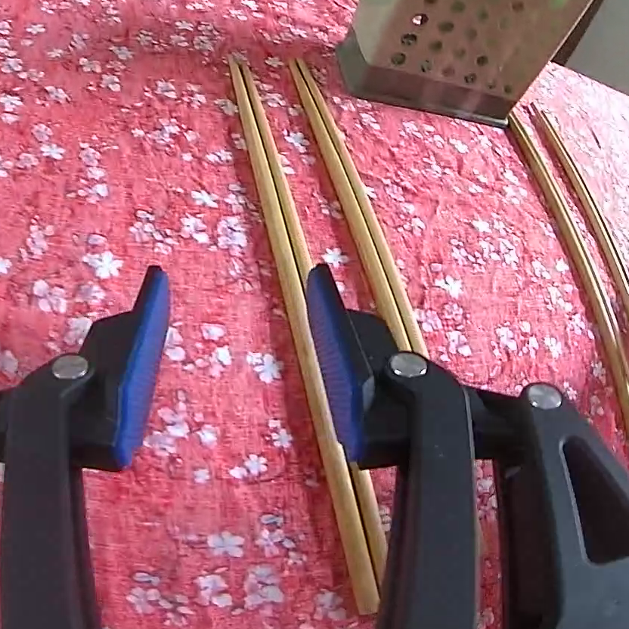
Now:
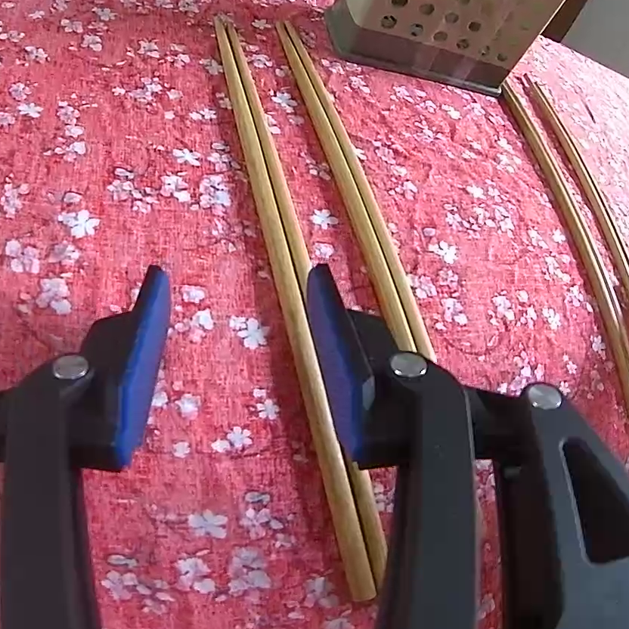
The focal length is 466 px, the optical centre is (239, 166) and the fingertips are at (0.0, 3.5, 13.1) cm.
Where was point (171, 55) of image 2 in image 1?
[187, 95]
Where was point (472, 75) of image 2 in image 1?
[480, 108]
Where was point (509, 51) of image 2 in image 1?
[515, 83]
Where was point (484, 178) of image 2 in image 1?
[490, 212]
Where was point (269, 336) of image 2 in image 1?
[284, 370]
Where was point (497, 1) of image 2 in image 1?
[504, 36]
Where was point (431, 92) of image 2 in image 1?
[439, 126]
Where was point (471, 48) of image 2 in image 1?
[478, 82]
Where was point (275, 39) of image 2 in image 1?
[288, 77]
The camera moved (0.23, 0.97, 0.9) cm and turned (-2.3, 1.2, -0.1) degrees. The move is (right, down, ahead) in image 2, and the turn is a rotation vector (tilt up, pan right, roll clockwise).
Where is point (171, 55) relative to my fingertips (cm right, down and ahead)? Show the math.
Same point in image 1: (187, 95)
Lens distortion: too large to triangulate
Depth ≈ 22.9 cm
Right of the camera ≈ -3.4 cm
Down from the camera ≈ -5.6 cm
Offset = (right, down, depth) − fingertips = (-3.4, -5.6, 22.9) − (0.0, 3.5, 13.1) = (-3.4, -9.1, 9.8) cm
Between the fingers? no
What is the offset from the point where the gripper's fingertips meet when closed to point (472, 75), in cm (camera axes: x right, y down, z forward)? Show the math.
Same point in image 1: (480, 108)
Lens distortion: too large to triangulate
Depth ≈ 27.9 cm
Right of the camera ≈ 15.6 cm
Down from the camera ≈ -6.0 cm
Offset = (right, down, depth) − fingertips = (15.6, -6.0, 27.9) − (0.0, 3.5, 13.1) = (15.6, -9.5, 14.8) cm
Between the fingers? no
